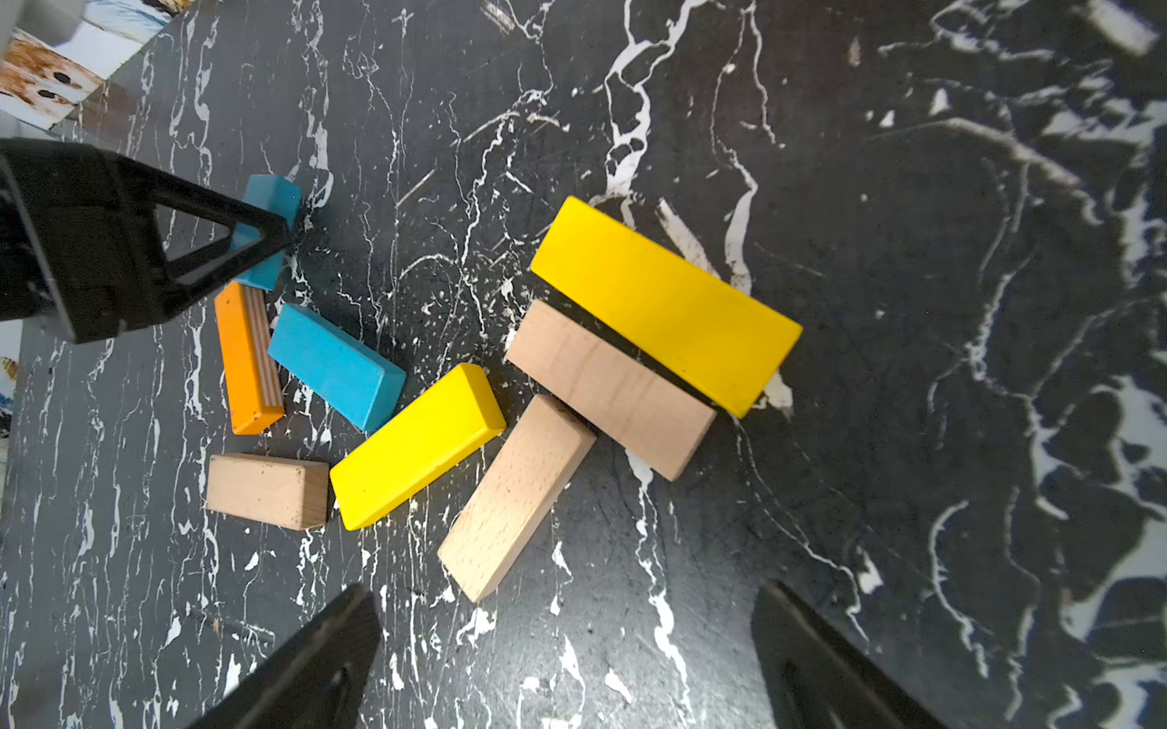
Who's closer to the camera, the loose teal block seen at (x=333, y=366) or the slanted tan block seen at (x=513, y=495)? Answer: The slanted tan block
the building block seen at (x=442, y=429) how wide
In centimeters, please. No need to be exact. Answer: Around 3 centimeters
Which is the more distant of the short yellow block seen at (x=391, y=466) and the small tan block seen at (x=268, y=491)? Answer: The small tan block
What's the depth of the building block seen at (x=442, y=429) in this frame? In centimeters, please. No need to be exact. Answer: Around 17 centimeters
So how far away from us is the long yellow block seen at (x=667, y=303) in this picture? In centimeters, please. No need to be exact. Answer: Around 13 centimeters
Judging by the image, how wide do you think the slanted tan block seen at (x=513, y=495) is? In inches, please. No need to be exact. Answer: Around 1 inch
